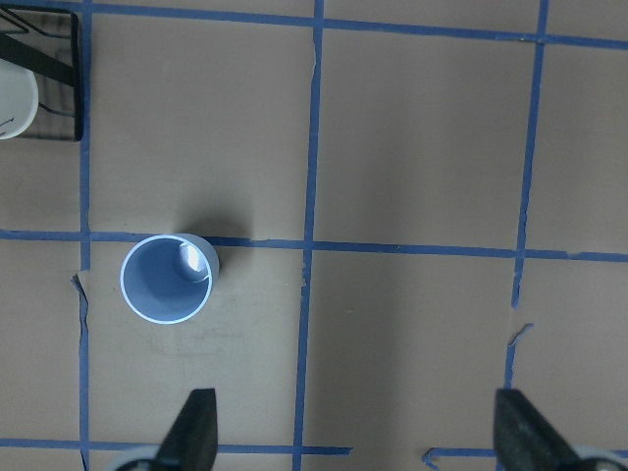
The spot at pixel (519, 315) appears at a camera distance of 524 mm.
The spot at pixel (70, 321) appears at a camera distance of 499 mm.
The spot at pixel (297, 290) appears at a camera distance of 509 mm.
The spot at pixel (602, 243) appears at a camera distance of 521 mm.
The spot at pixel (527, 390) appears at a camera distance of 533 mm.
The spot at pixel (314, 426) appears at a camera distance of 523 mm.
